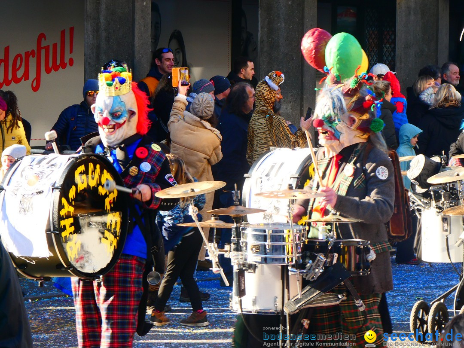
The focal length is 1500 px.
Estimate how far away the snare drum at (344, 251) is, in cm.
758.6
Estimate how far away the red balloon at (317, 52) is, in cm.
1023.4
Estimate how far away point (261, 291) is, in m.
7.863
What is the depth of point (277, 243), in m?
7.715
